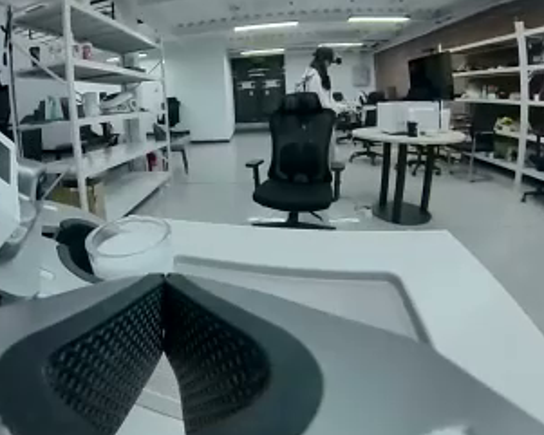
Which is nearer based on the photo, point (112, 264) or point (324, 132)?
point (112, 264)

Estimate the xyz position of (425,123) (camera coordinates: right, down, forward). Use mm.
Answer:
(1108, -591, 1877)

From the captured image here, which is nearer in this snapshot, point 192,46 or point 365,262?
point 365,262

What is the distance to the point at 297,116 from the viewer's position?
1.799 m

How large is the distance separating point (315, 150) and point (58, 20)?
190.6 centimetres

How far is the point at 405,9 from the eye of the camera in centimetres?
416.4

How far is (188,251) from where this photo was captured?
482 millimetres

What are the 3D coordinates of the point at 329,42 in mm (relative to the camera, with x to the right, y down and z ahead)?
(1223, -3012, 4450)

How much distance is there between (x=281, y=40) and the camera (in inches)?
163.13

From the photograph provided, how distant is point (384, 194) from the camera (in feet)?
8.208

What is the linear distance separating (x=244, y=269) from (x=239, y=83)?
15.420ft

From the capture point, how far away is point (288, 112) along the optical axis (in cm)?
180.6

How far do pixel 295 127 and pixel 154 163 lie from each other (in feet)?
6.818

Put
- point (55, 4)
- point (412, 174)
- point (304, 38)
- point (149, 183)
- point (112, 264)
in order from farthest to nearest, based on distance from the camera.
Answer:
point (304, 38) > point (412, 174) > point (149, 183) > point (55, 4) > point (112, 264)

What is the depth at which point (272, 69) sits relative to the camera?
4407 mm

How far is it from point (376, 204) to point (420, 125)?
0.820m

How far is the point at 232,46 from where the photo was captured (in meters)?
4.008

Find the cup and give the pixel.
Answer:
[127,244]
